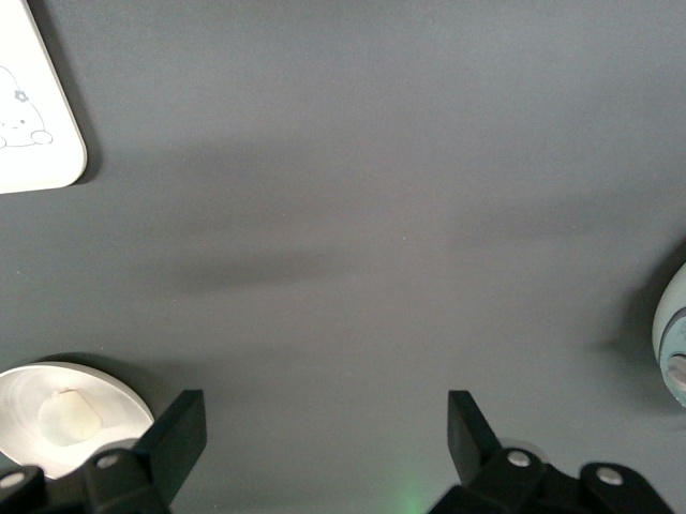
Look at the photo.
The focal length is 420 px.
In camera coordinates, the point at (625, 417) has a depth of 51.5 cm.
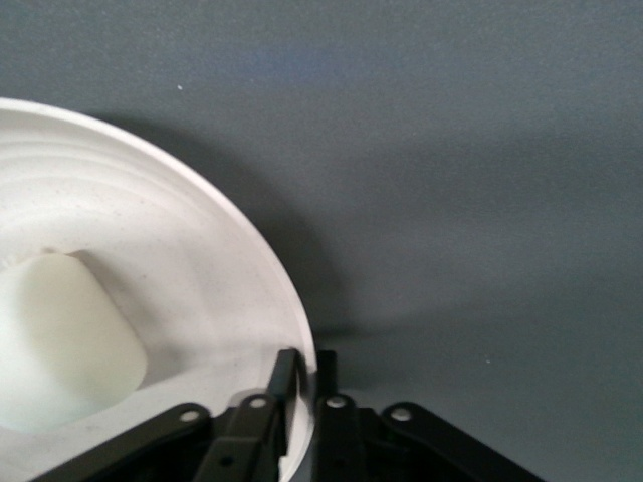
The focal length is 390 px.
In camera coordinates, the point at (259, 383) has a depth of 17.4 cm.
